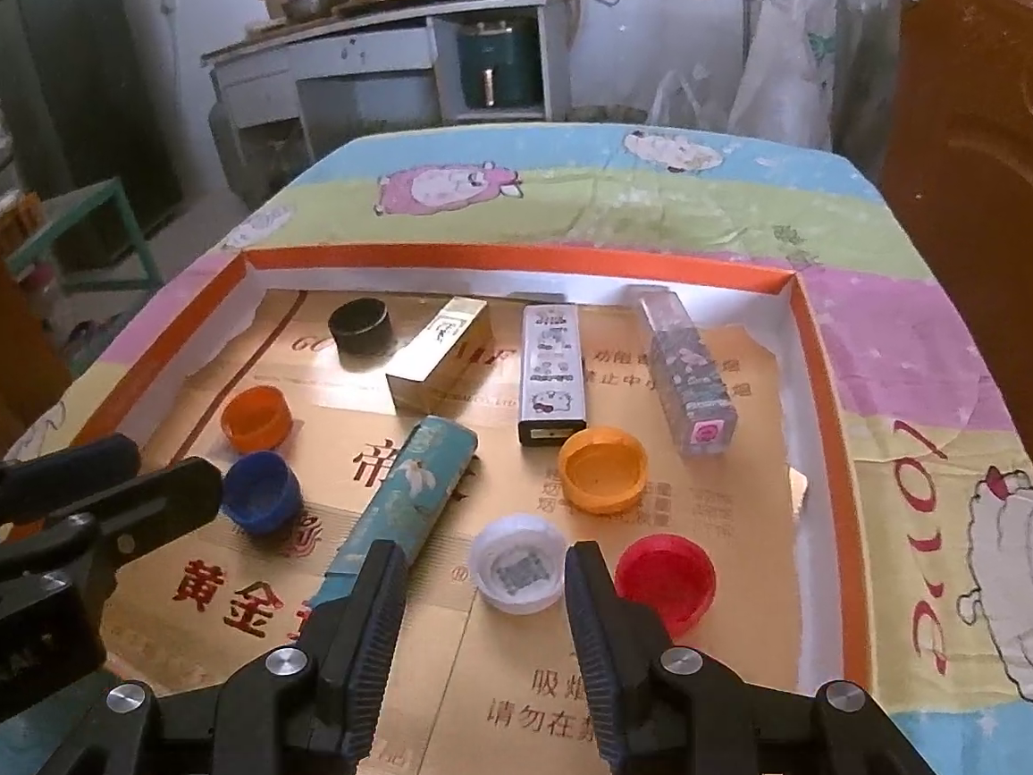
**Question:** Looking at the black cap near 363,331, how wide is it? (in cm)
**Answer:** 2.9

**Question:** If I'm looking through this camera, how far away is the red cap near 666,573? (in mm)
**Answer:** 153

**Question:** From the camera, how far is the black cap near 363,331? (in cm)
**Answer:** 25.2

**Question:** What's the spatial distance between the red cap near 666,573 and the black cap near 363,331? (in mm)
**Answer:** 172

